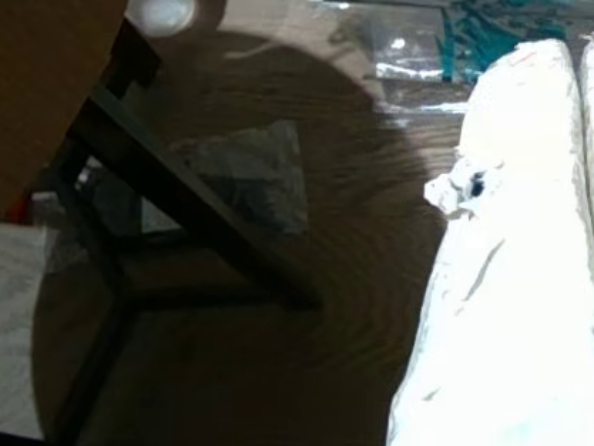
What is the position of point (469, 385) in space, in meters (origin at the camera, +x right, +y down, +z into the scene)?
(0.014, 0.013, 0.076)

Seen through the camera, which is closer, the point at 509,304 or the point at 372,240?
the point at 509,304

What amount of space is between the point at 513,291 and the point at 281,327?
0.709 m

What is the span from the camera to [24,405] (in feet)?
2.691

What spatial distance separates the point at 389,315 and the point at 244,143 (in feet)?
0.675

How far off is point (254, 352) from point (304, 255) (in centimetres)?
8.7

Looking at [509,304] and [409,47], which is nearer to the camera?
[509,304]

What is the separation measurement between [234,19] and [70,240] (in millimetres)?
247

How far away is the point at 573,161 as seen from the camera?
9.3 centimetres

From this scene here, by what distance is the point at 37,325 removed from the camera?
0.839 metres

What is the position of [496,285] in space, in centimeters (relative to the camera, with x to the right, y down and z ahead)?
(1.8, 0.6, 8.1)

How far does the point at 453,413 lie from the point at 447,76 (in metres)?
0.703

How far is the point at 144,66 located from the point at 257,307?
25.7 cm

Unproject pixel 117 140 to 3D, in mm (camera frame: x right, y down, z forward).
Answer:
(-79, -39, 444)

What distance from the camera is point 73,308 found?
2.735 feet

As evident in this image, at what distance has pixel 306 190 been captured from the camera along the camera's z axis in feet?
2.671

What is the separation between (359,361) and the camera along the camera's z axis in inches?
29.82

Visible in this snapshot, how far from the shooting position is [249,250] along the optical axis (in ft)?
2.021

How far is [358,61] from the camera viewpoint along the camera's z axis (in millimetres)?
842

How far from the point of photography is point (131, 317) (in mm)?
816
